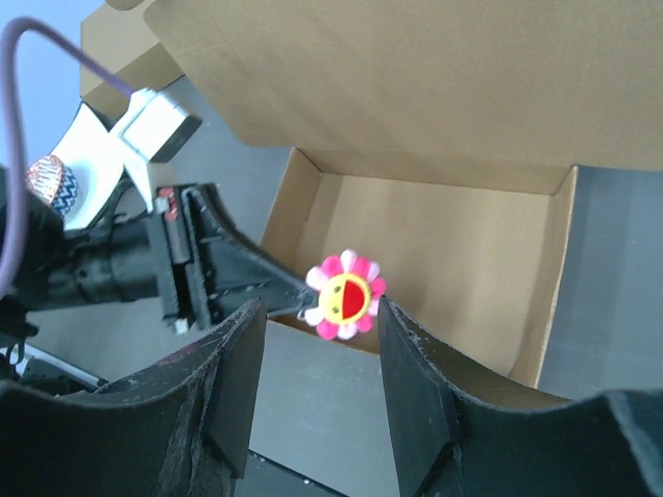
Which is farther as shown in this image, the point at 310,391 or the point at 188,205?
the point at 310,391

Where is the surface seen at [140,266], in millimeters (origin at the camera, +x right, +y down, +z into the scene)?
(-126, 12, 267)

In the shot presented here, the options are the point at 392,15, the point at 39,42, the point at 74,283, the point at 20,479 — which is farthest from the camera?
the point at 39,42

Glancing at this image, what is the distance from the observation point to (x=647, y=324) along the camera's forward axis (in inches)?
12.13

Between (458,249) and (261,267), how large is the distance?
200mm

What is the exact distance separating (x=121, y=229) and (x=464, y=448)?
0.896 ft

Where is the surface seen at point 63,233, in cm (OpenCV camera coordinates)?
(-17.4, -0.9, 26.2)

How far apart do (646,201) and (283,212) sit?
0.322 m

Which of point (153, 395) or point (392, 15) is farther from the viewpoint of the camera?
point (392, 15)

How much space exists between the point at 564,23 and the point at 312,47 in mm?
154

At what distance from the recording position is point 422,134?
1.093 feet

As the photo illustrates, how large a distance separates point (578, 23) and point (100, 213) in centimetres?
63.4

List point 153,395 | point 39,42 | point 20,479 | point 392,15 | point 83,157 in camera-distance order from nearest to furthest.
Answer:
1. point 20,479
2. point 153,395
3. point 392,15
4. point 83,157
5. point 39,42

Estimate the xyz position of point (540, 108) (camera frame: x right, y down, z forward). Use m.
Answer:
(0.136, -0.091, 0.263)

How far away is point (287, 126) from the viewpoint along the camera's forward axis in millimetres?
387

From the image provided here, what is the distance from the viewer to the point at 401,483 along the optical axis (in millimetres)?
103

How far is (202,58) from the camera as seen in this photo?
330mm

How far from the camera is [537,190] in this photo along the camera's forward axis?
0.360 metres

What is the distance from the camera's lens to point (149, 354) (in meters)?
0.515

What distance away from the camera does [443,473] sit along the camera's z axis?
0.229 ft

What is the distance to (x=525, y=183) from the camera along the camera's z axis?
35.5 cm

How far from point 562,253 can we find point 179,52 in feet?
1.101

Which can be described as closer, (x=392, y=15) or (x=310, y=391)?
(x=392, y=15)
